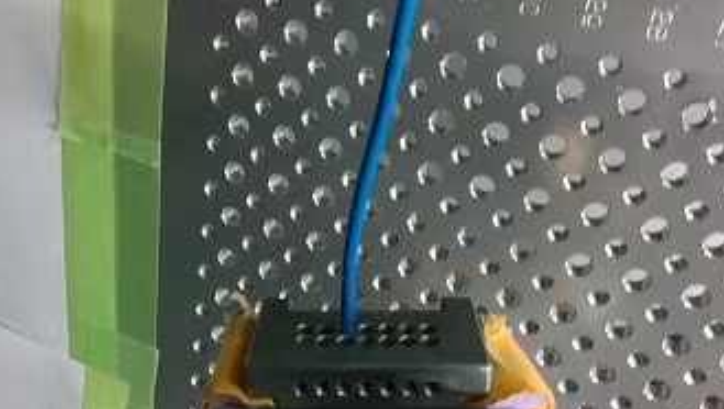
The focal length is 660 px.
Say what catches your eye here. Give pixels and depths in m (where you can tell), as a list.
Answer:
- blue cable (364,207)
- perforated bench (659,236): 0.229 m

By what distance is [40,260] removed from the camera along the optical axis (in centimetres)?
32.5

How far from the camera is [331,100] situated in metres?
0.253

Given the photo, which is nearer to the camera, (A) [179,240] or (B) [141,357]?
(A) [179,240]

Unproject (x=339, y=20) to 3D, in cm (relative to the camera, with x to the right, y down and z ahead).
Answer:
(-0.8, -6.6, 24.3)

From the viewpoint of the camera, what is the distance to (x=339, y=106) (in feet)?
0.829

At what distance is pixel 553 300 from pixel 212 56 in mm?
161

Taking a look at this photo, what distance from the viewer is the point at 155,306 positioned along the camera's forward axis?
12.23 inches

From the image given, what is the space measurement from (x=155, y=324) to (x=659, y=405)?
222mm

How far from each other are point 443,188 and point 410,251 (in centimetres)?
3.0

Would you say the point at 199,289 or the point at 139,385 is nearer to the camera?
the point at 199,289

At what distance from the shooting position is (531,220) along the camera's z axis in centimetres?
24.2

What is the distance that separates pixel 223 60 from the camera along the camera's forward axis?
0.262 meters

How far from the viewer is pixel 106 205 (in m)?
0.301

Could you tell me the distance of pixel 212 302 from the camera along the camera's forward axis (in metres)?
0.299

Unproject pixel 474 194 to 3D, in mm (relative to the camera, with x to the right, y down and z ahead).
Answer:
(42, -4, 246)

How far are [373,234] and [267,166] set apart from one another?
0.168 ft

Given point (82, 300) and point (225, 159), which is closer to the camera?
point (225, 159)
